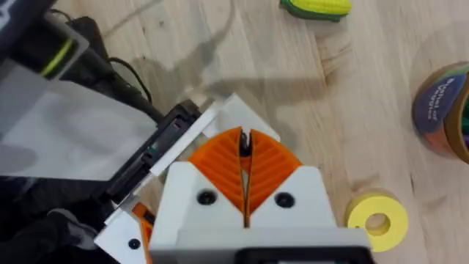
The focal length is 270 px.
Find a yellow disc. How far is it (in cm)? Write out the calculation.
Pixel: (371, 204)
Opposite edges: (356, 198), (401, 241)
Size in the image = sqrt((401 - 356)^2 + (241 - 198)^2) = 62 px
Physical size: about 9.2 cm
Distance from the camera = focal length * physical size / size in the image = 270 * 9.2 / 62 = 40.1 cm
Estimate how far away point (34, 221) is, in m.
1.328
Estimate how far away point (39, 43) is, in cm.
9.5
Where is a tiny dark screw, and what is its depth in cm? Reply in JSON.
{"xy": [134, 243], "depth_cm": 22.9}
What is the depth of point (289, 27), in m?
0.369
